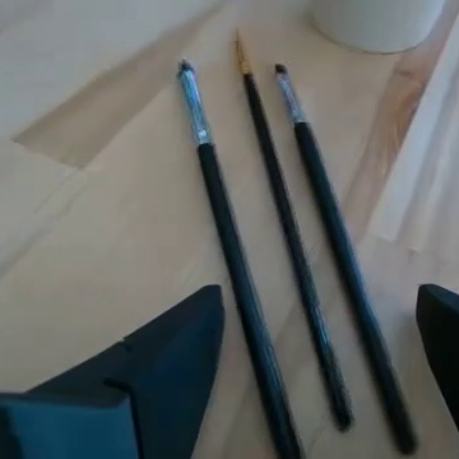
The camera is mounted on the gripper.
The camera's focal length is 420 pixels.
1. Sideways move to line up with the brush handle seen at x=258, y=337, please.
left: 1.8 cm
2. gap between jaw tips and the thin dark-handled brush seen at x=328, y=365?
1.6 cm
